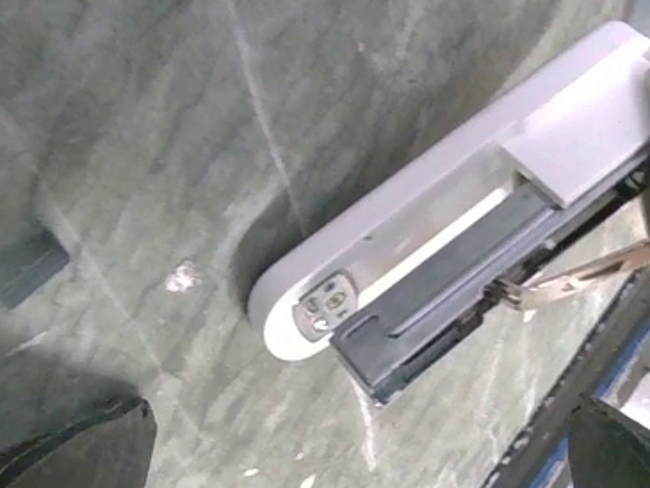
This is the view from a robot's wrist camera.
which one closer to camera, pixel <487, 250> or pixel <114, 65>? pixel <114, 65>
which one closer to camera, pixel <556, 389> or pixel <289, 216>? pixel <289, 216>
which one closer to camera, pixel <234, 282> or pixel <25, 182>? pixel <25, 182>
